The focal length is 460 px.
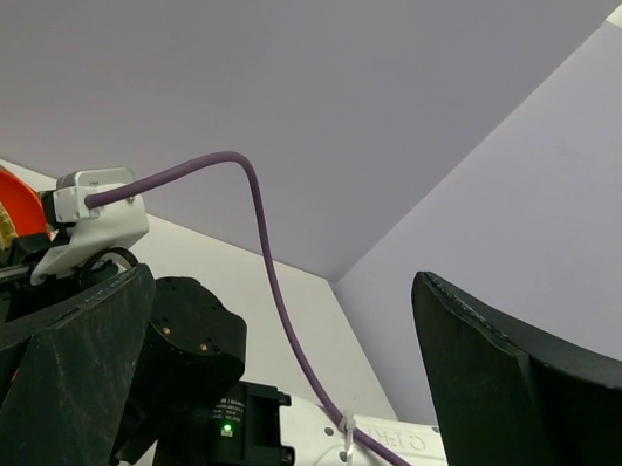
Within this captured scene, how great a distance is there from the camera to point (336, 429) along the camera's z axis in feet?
1.081

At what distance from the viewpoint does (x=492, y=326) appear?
0.097 meters

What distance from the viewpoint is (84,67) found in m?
0.668

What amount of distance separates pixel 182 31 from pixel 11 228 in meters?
0.416

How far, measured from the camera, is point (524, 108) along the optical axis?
3.443 feet

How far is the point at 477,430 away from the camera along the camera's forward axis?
3.85 inches

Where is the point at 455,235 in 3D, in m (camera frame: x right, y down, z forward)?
(0.335, 0.006, 1.074)

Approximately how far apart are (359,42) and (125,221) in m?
0.650

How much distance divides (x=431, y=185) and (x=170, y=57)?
0.697 metres

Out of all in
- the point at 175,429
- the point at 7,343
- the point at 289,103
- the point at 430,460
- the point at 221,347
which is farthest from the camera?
the point at 289,103

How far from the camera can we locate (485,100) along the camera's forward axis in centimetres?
101.2

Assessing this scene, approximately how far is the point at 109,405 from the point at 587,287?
3.048 feet

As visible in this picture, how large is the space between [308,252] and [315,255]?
0.094 feet

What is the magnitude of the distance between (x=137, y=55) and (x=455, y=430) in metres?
0.721

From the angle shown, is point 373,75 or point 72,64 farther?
point 373,75

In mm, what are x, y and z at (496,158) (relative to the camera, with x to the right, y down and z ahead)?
(426, -172, 1060)

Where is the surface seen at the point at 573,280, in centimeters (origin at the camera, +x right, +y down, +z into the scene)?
(49.6, 8.9, 87.4)

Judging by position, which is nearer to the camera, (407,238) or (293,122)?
(293,122)

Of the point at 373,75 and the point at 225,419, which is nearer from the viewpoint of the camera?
the point at 225,419

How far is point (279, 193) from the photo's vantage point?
978 mm

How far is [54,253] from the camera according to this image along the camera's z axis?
26.7 cm

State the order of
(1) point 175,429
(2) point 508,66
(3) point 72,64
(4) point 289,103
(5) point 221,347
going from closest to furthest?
(5) point 221,347, (1) point 175,429, (3) point 72,64, (4) point 289,103, (2) point 508,66

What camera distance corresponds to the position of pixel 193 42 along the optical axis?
701 millimetres
